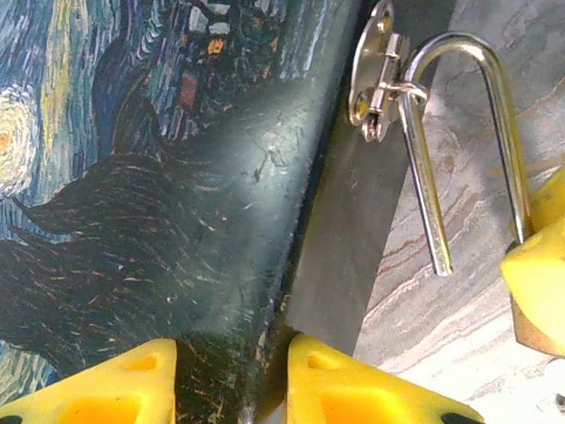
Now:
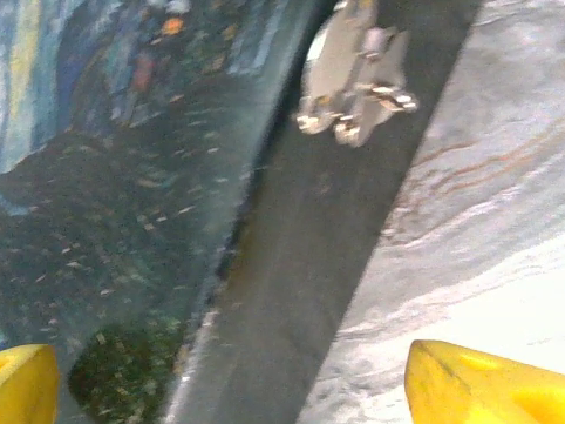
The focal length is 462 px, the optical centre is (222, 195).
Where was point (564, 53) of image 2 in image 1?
[443, 152]
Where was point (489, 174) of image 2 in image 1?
[408, 256]
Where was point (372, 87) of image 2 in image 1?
moved
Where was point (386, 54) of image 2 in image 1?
moved
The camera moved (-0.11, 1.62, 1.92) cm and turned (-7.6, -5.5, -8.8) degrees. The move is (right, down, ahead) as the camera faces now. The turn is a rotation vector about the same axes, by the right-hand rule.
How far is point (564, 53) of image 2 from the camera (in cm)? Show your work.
In image 1: (443, 152)
Lens distortion: small
Corrected for the turn = (443, 152) rotated by (7.6, 5.5, 8.8) degrees = (514, 126)
Disparity in y = 126 - 53 = 73 px
Pixels from centre = 126 - 195 = -69 px
Depth = (focal length * move down - pixels from centre * move ahead) / disparity = (462 * 1.62 - (-69) * 1.92) / 73 = (748.44 - (-132.48)) / 73 = 880.92 / 73 = 12.1 cm
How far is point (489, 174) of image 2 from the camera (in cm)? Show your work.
In image 1: (408, 256)
Lens distortion: small
Corrected for the turn = (408, 256) rotated by (7.6, 5.5, 8.8) degrees = (451, 228)
Disparity in y = 228 - 174 = 54 px
Pixels from centre = 228 - 195 = 33 px
Depth = (focal length * move down - pixels from centre * move ahead) / disparity = (462 * 1.62 - 33 * 1.92) / 54 = (748.44 - 63.36) / 54 = 685.08 / 54 = 12.7 cm
